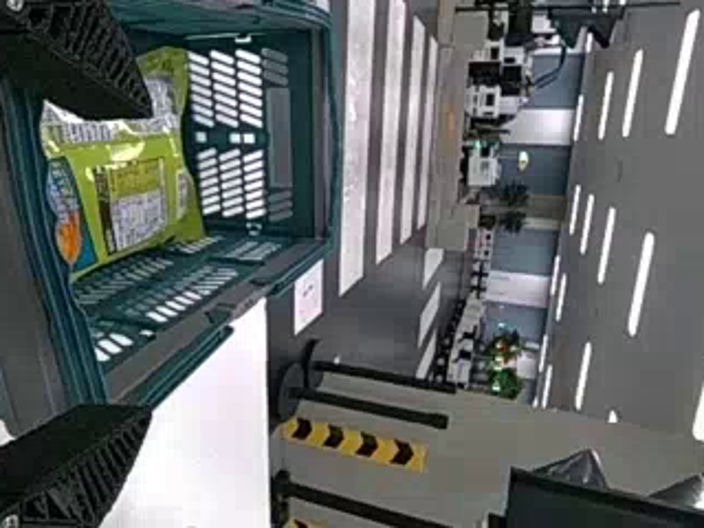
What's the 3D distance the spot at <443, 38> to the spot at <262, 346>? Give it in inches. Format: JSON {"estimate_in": 239.1}
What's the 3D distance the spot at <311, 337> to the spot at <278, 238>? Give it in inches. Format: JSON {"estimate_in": 101.1}
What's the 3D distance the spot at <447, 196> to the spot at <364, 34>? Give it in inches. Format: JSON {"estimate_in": 166.8}
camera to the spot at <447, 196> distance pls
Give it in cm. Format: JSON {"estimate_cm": 719.5}
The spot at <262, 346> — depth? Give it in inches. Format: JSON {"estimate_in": 26.8}
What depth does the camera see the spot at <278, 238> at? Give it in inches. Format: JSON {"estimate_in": 17.7}
